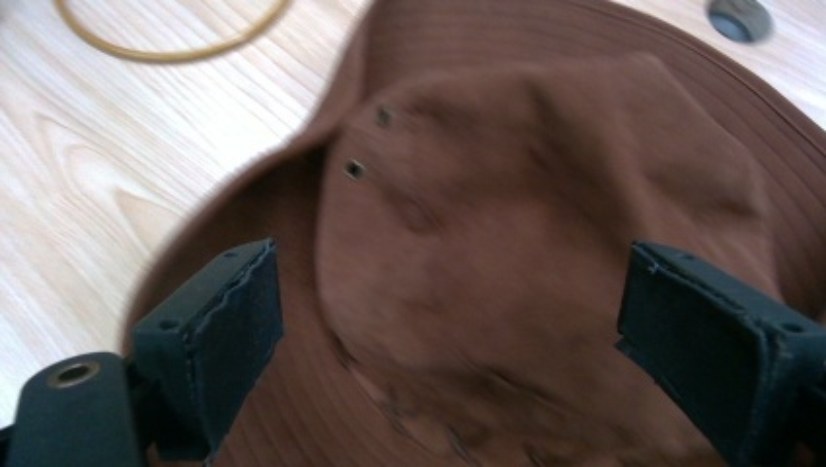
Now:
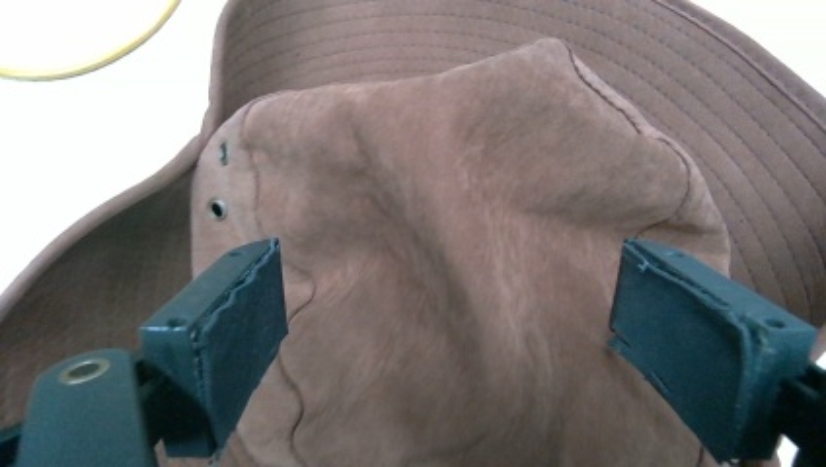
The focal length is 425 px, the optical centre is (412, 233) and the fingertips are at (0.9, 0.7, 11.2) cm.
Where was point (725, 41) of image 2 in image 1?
[745, 83]
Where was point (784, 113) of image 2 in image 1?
[793, 142]
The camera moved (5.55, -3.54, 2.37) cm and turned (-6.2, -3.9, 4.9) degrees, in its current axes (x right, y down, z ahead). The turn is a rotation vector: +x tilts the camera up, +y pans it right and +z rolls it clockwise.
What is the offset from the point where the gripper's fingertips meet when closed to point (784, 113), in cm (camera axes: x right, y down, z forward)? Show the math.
In image 1: (793, 142)
Lens distortion: small
With the camera's turn undone = (793, 142) rotated by (6.2, 3.9, -4.9) degrees = (851, 47)
Shift in x = 851 - 784 = 67 px
Pixels from centre = 851 - 412 = 439 px
Depth = (focal length · move right - pixels from centre · move ahead) / shift = (425 · 5.55 - 439 · 2.37) / 67 = (2358.75 - 1040.43) / 67 = 1318.32 / 67 = 19.7 cm
Right of the camera ≈ 17.4 cm
Down from the camera ≈ -5.6 cm
Offset = (right, down, depth) - fingertips = (17.4, -5.6, 19.7) - (0.9, 0.7, 11.2) = (16.5, -6.3, 8.5) cm
Would the fingertips close on that exact spot? no
